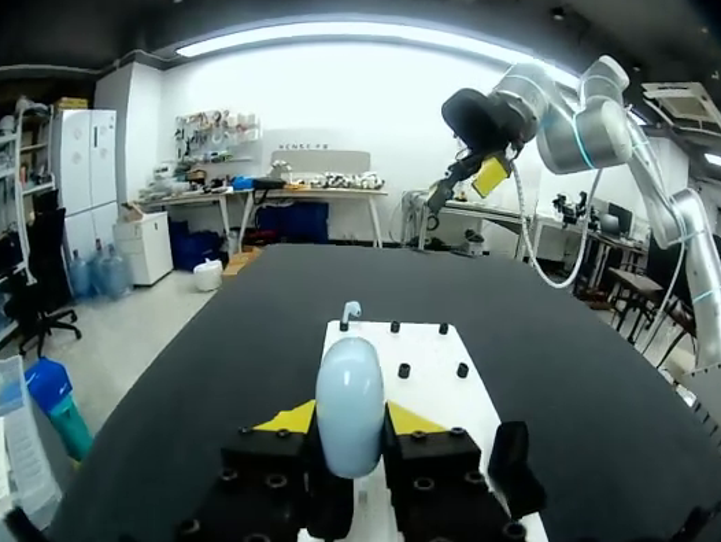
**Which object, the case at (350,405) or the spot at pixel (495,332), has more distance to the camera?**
The spot at pixel (495,332)

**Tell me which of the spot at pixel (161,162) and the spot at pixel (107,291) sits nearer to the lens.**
The spot at pixel (107,291)

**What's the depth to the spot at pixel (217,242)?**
Around 2.64 meters

